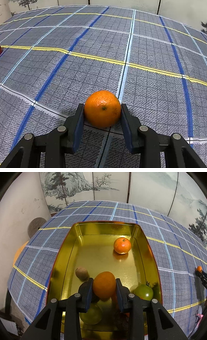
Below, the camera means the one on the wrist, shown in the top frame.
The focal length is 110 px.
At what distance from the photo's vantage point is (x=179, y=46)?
0.733 ft

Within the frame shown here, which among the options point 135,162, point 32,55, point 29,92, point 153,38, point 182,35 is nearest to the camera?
point 135,162

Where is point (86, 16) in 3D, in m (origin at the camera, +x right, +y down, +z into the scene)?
(-0.054, -0.210, 0.310)

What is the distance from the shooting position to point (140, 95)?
0.473ft

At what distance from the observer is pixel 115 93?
146mm

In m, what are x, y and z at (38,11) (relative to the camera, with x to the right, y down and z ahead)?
(-0.336, -0.372, 0.428)

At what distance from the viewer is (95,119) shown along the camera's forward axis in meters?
0.104

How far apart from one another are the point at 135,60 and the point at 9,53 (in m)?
0.293

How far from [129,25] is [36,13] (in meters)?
0.455

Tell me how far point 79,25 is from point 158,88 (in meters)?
0.247

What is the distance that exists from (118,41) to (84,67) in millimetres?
98

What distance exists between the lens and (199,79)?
0.159 m

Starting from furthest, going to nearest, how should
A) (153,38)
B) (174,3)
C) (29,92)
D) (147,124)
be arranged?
1. (174,3)
2. (153,38)
3. (29,92)
4. (147,124)

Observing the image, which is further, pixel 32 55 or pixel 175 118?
pixel 32 55

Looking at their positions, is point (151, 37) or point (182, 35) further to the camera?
point (182, 35)

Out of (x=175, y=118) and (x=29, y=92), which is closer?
(x=175, y=118)

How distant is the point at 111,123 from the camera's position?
10.7 centimetres

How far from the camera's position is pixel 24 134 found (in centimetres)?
10.6

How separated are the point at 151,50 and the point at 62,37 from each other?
0.642 ft

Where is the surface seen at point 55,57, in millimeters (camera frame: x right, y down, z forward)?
(-86, -48, 189)

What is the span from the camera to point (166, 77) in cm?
16.2

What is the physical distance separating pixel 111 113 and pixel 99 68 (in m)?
0.087

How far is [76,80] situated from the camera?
0.158 meters
